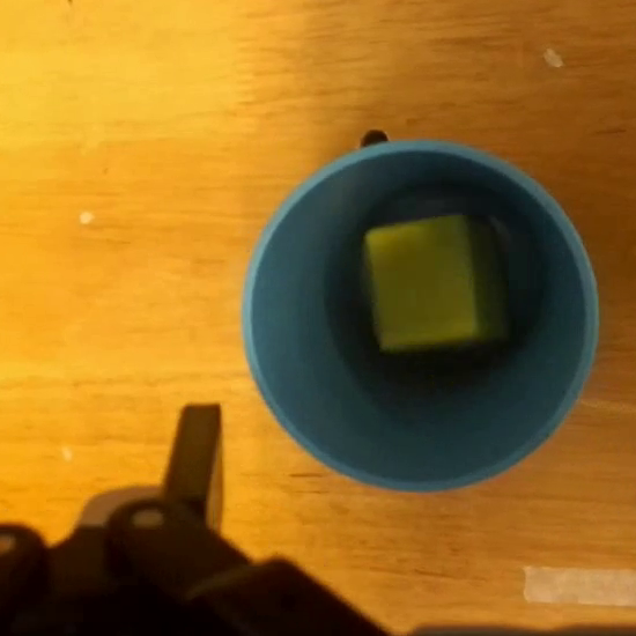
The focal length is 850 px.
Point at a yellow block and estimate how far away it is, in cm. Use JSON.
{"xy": [426, 286], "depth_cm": 23.2}
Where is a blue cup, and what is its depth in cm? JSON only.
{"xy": [287, 338], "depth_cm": 20.4}
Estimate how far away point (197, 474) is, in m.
0.130
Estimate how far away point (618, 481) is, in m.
0.257
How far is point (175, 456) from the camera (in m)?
0.136
